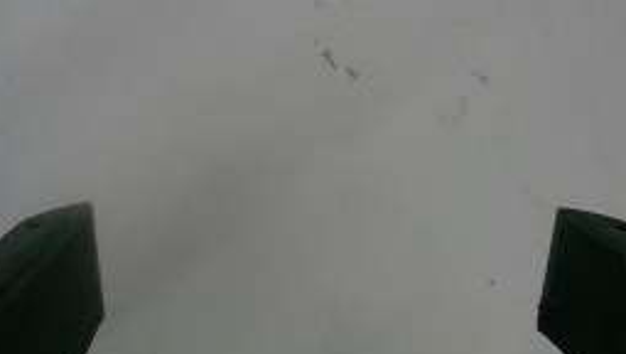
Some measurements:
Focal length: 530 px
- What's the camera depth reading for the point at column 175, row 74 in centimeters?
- Maybe 18.0 cm.
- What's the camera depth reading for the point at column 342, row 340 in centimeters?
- Maybe 20.0 cm.
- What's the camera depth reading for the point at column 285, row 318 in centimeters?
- Maybe 19.4 cm.
